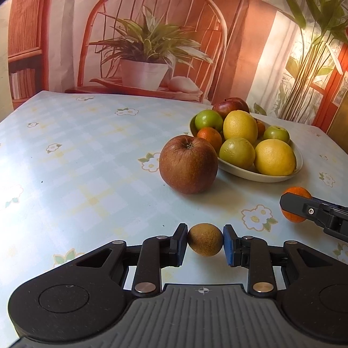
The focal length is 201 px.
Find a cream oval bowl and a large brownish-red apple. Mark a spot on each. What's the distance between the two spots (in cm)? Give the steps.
Cream oval bowl: at (261, 177), depth ≈ 24.4 cm
Large brownish-red apple: at (188, 164), depth ≈ 19.6 cm
Offset across the image ≈ 8.8 cm
Depth offset = 24.4 - 19.6 = 4.8 cm
Straight-line distance = sqrt(offset across the image^2 + depth offset^2) = sqrt(8.8^2 + 4.8^2) = 10.0 cm
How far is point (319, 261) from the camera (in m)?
0.074
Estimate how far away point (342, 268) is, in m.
0.060
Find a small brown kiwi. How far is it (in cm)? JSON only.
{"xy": [205, 239], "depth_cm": 13.4}
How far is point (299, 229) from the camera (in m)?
0.223
